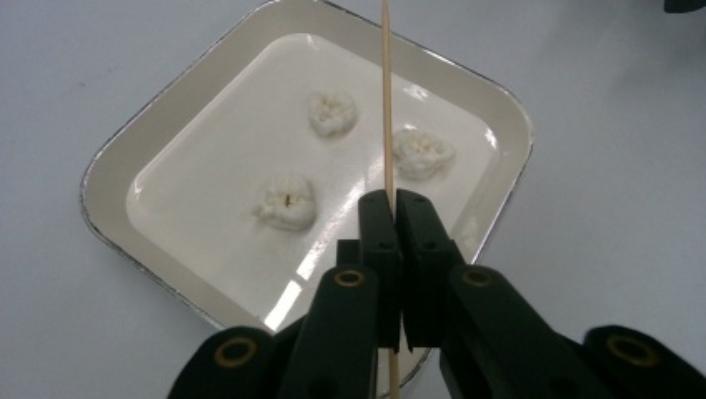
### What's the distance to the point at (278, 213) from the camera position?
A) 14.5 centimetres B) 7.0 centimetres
A

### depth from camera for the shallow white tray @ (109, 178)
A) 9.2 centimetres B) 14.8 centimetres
B

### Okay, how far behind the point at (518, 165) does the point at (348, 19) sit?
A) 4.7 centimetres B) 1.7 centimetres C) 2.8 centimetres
C

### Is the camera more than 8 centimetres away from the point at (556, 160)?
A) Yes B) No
A

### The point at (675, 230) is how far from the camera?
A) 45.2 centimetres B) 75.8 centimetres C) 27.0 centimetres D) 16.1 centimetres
D

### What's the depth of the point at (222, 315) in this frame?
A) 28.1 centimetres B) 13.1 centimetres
B

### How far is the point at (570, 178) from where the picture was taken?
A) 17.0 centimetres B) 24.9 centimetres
A

